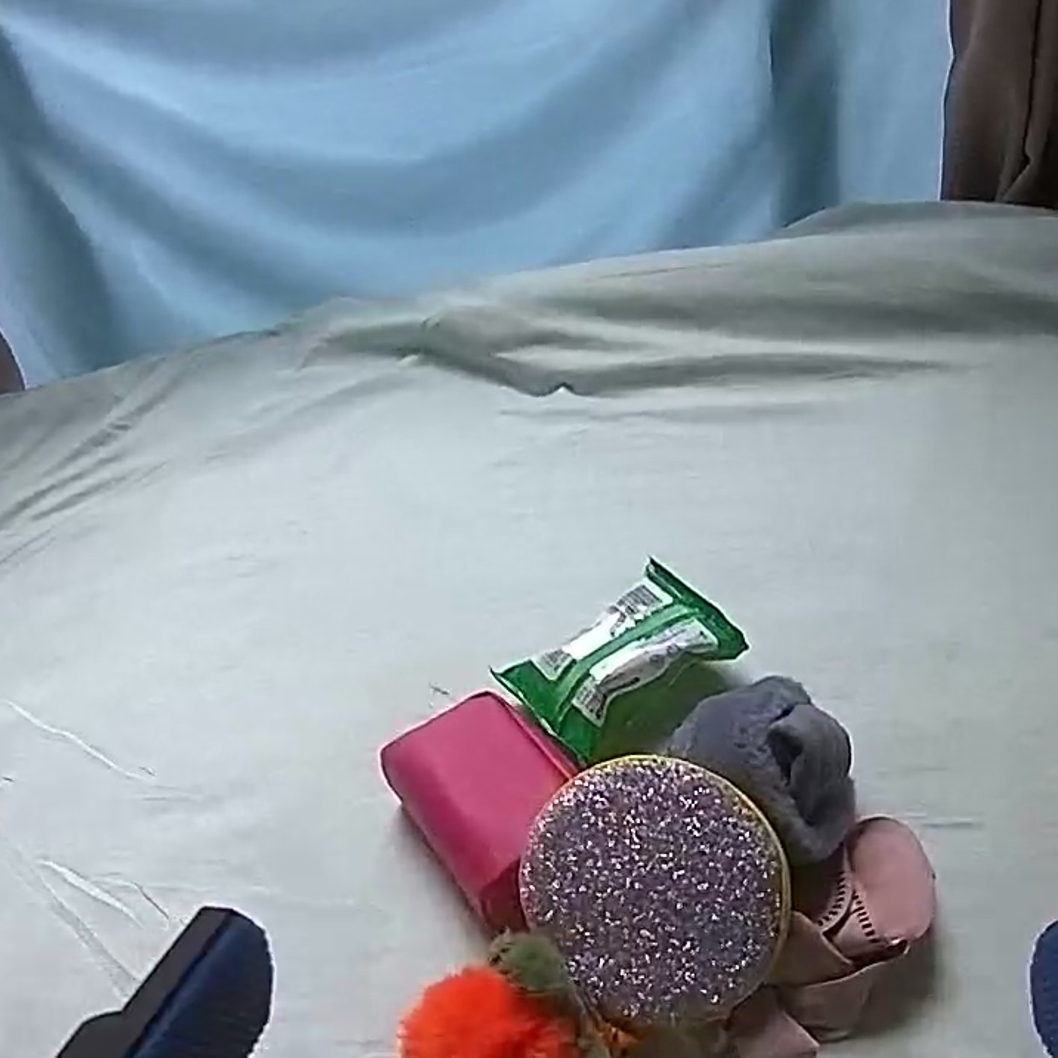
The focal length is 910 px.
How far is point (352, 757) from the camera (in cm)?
45.3
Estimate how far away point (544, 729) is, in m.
0.42
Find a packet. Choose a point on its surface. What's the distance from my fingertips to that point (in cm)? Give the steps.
Where the fingertips would meet: pixel (647, 915), depth ≈ 12.9 cm
Packet: pixel (661, 624), depth ≈ 44.2 cm
Ahead = object depth - fingertip depth = 44.2 - 12.9 = 31.3 cm
Right of the fingertips ≈ 0.9 cm
Down from the fingertips ≈ -5.6 cm
Total distance = √(ahead² + right² + down²) = √(31.3² + 0.9² + (-5.6)²) = 31.8 cm
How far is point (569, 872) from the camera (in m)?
0.34
